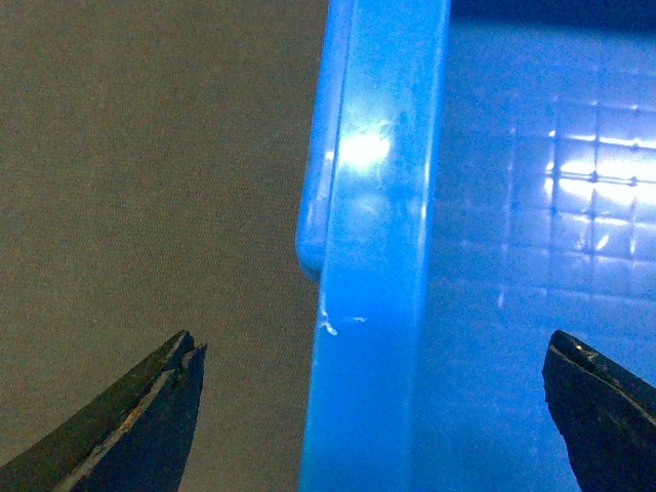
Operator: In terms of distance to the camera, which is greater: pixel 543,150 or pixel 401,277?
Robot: pixel 543,150
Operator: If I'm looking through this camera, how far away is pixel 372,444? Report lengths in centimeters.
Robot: 7
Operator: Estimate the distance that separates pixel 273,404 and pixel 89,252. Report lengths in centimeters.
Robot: 13
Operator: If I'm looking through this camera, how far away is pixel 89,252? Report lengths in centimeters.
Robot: 22
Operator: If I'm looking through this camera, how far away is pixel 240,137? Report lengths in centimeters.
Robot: 23
